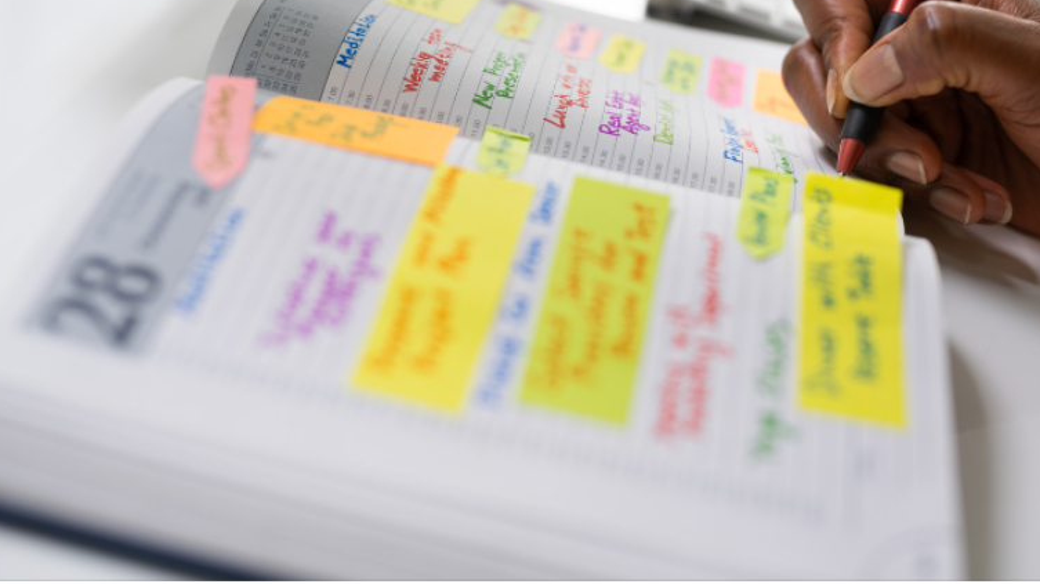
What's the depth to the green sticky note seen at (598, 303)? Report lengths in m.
approximately 0.262 m
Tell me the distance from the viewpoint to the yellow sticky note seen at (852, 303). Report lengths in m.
approximately 0.270 m
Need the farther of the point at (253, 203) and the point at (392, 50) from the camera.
the point at (392, 50)
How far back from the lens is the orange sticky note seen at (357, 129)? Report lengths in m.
approximately 0.293 m
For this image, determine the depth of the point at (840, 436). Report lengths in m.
approximately 0.246 m
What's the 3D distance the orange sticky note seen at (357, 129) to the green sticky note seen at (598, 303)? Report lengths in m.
approximately 0.081 m
